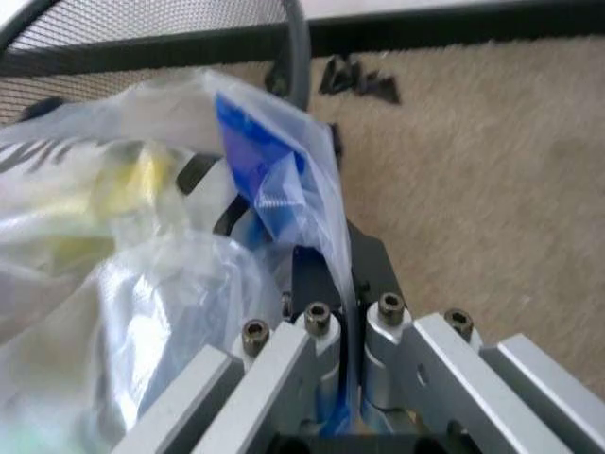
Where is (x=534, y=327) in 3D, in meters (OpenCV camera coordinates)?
(0.244, 0.076, 0.316)

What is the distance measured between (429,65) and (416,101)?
0.06 metres

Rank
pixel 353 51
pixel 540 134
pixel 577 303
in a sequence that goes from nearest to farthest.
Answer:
pixel 577 303
pixel 540 134
pixel 353 51

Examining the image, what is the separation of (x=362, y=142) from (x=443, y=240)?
0.15m

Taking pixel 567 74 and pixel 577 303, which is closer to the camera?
pixel 577 303

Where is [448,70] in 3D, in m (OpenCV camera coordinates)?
(0.224, -0.181, 0.459)

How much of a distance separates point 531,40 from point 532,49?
11 mm

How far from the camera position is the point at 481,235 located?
0.36 meters

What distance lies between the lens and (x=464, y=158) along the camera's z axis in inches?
15.89

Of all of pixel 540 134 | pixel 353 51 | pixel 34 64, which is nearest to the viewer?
pixel 540 134

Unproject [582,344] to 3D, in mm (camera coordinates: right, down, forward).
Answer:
(282, 85, 303)

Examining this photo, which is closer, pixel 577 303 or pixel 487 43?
pixel 577 303

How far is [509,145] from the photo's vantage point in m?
0.40

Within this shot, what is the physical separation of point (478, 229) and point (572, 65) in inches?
9.61

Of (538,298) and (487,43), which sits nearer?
(538,298)

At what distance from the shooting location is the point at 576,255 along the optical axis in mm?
334

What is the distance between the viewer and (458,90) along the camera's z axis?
443 mm

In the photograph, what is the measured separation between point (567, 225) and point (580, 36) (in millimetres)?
225

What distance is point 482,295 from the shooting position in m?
0.34

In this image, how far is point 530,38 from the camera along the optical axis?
0.43 meters

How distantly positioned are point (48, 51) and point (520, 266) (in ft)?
2.80

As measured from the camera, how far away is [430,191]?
0.40 metres

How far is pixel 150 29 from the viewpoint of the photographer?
1.748 feet
